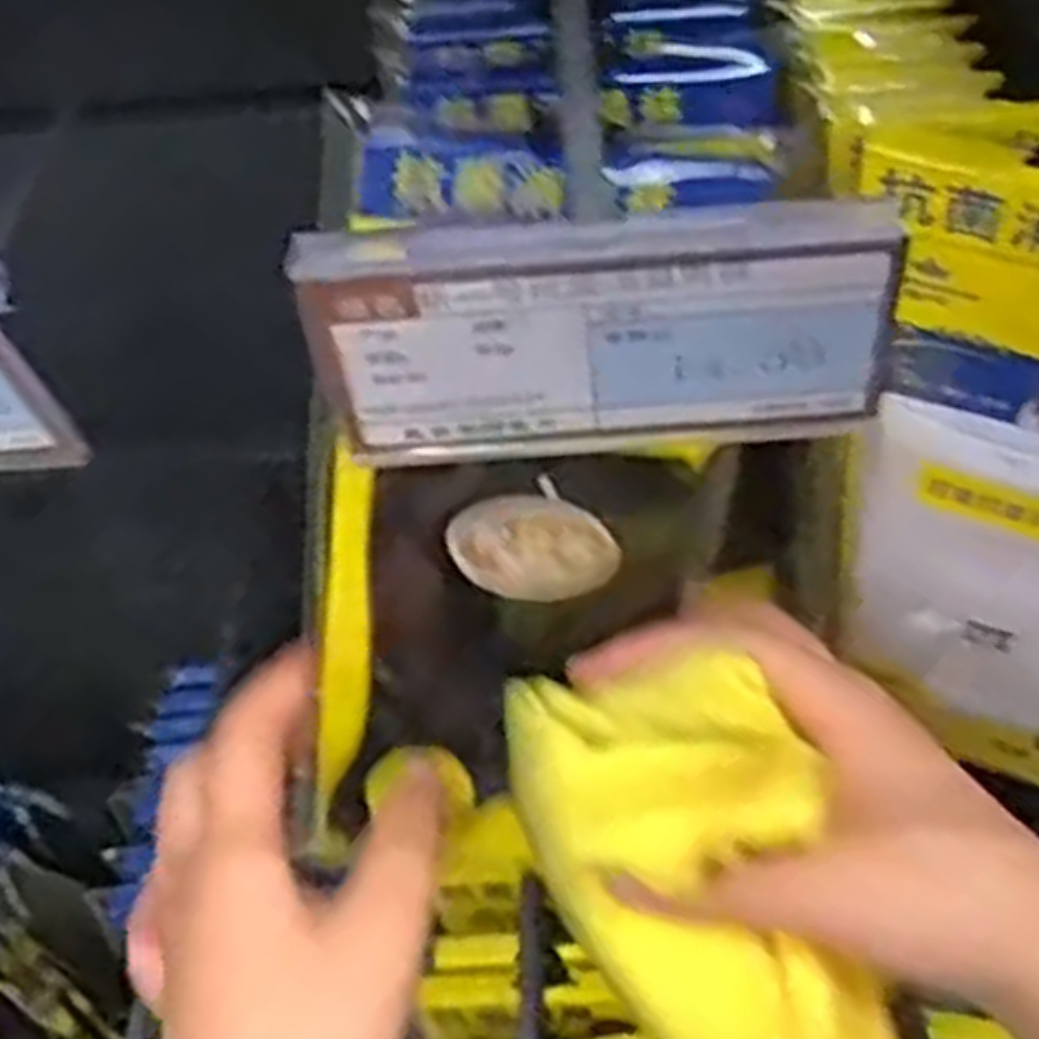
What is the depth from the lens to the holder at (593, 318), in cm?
18.7
